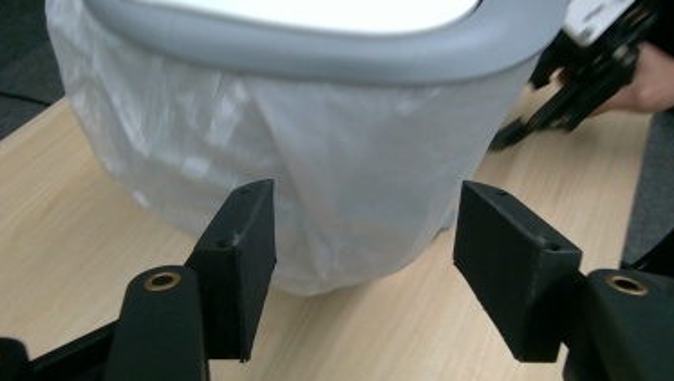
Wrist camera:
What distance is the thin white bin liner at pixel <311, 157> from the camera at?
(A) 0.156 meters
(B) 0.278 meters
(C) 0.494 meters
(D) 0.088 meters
A
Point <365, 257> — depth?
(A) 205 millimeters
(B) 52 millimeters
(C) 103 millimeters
A
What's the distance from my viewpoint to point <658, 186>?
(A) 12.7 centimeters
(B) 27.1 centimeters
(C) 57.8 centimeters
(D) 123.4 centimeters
D
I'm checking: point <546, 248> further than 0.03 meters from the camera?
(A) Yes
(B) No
A
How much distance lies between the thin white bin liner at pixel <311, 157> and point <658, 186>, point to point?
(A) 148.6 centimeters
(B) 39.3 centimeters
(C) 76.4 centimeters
A
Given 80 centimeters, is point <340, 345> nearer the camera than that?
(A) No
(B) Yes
B
